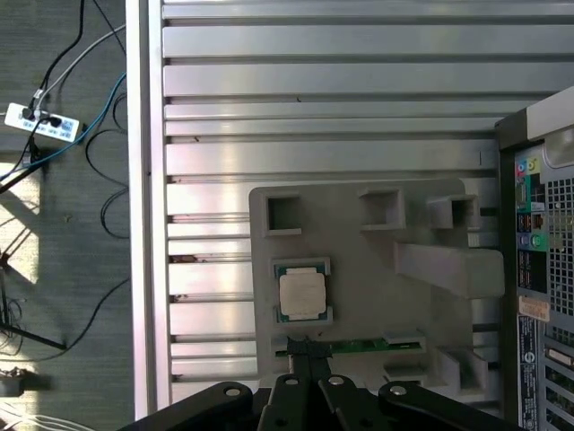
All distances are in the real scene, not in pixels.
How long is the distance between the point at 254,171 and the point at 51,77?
3.905 ft

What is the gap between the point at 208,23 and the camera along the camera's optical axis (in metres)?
0.359

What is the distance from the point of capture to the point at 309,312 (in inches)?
13.23

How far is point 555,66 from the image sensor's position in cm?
36.5

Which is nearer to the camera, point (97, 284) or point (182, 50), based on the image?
point (182, 50)

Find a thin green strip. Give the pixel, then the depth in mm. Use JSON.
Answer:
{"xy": [360, 345], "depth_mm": 343}

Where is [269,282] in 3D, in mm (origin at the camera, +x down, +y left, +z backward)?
(60, 16, -348)

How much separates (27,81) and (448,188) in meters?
1.379

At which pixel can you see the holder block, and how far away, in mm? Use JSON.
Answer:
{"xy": [377, 297], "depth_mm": 353}

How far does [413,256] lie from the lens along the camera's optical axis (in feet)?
1.009

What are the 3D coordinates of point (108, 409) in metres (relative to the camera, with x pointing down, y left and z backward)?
(0.632, 0.590, -1.175)

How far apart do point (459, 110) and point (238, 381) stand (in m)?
0.356

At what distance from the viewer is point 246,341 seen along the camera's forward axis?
355 millimetres

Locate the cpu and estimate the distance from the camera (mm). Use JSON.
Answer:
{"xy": [302, 293], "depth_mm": 335}

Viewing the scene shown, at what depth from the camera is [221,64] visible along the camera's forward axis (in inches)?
14.10

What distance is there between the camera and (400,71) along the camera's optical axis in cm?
36.2

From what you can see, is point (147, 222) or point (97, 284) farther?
point (97, 284)

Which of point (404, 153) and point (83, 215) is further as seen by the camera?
point (83, 215)

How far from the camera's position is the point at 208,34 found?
1.173 ft

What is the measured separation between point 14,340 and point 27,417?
0.259 meters
